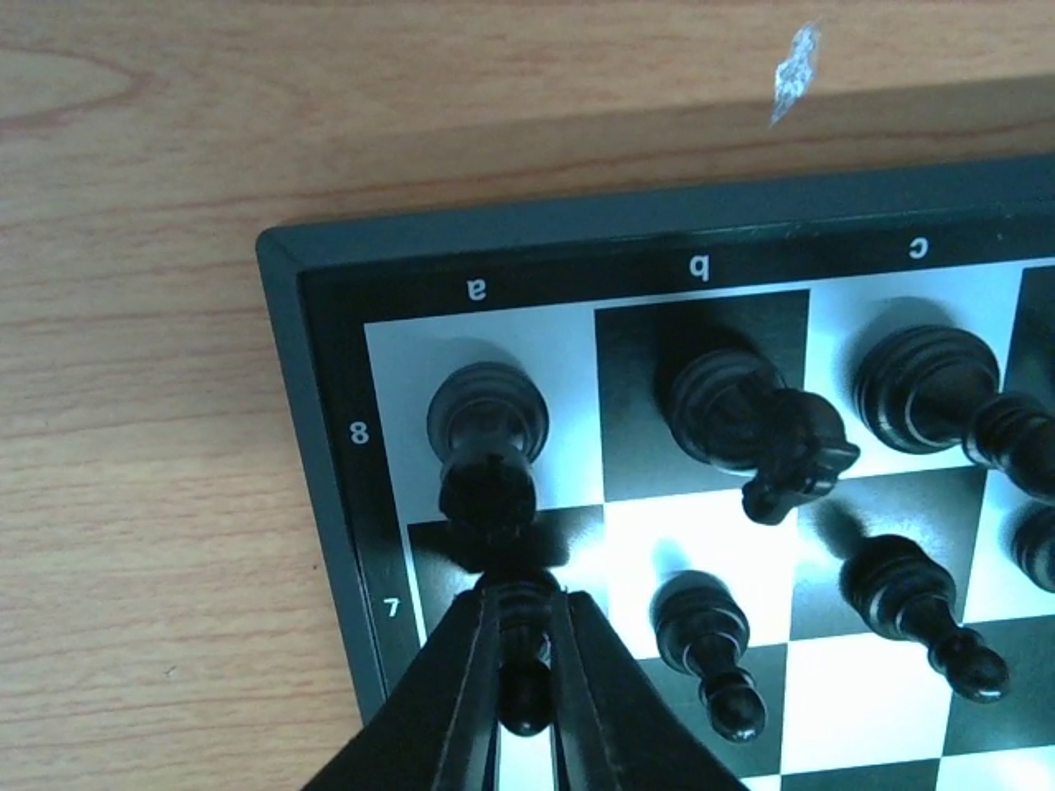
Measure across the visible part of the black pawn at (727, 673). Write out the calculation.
Physical size ≈ 2.6 cm
Endpoints: (666, 581), (763, 727)
Size in pixels = √((763 − 666)² + (727 − 581)²) = 175 px
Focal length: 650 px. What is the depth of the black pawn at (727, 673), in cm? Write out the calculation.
Distance from the camera = focal length × physical size ÷ size in pixels = 650 × 2.6 ÷ 175 = 9.7 cm
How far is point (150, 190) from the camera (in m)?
0.100
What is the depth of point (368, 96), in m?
0.097
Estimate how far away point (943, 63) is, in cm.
9.9
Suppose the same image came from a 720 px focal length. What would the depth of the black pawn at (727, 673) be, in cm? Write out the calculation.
Distance from the camera = focal length × physical size ÷ size in pixels = 720 × 2.6 ÷ 175 = 10.7 cm
